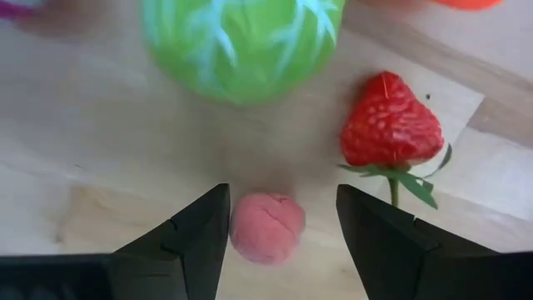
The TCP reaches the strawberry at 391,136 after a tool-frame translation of 0.030 m to the right, 0.030 m up and 0.013 m back.
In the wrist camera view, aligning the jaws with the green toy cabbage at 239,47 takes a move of 0.015 m to the left and 0.056 m up.
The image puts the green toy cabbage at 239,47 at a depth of 0.050 m.
